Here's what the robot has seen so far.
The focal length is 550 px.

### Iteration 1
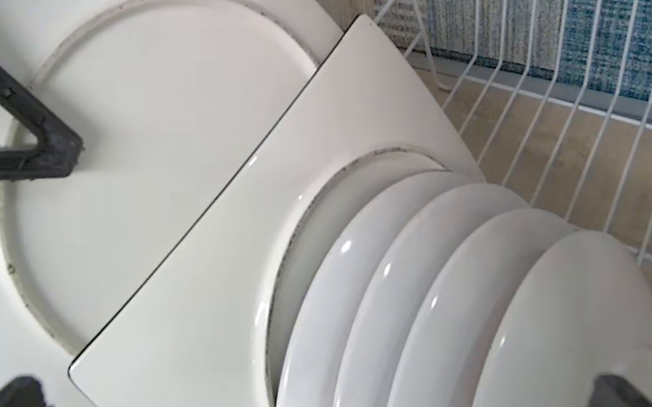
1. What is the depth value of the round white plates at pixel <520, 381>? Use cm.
around 21.3 centimetres

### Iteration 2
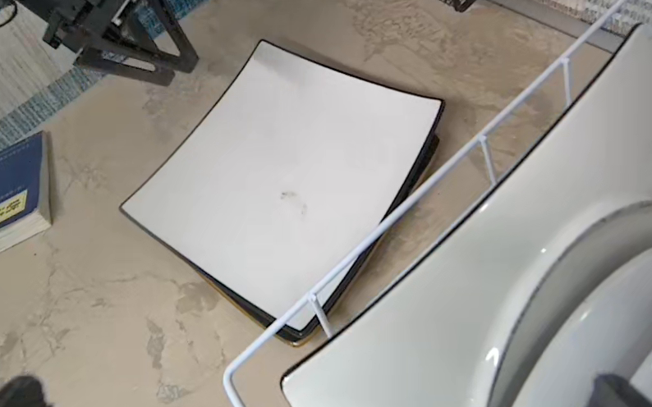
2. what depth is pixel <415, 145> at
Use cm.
around 45.3 centimetres
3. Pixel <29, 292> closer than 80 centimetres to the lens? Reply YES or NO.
YES
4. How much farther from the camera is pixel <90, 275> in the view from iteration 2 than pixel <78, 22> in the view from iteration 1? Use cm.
30.4 centimetres
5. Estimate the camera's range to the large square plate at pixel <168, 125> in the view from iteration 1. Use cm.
around 23.4 centimetres

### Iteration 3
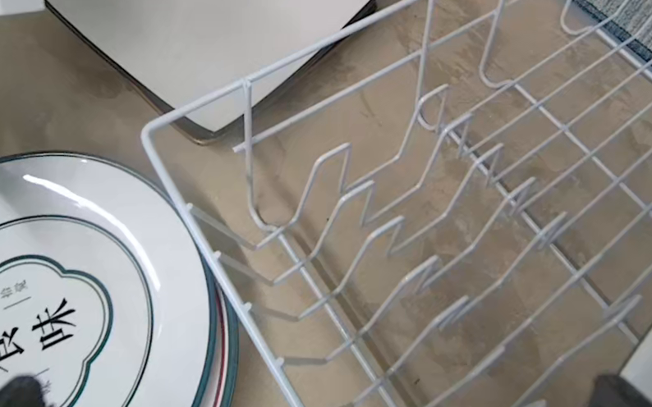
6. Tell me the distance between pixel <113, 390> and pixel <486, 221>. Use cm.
around 26.0 centimetres
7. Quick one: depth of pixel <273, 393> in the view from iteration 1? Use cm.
around 24.8 centimetres
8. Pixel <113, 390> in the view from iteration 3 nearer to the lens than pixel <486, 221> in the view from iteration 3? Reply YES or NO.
YES
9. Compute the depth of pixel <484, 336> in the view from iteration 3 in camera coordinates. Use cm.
around 37.5 centimetres
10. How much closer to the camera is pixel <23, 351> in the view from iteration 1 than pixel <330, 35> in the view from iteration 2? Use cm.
38.4 centimetres
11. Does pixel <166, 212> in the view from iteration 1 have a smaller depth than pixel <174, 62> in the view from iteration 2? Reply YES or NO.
YES
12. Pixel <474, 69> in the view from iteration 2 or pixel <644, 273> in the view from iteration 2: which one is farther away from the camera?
pixel <474, 69> in the view from iteration 2
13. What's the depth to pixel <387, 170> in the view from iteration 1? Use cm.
around 28.1 centimetres
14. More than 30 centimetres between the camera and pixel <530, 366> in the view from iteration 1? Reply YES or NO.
NO
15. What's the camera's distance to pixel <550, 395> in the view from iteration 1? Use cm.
around 21.6 centimetres
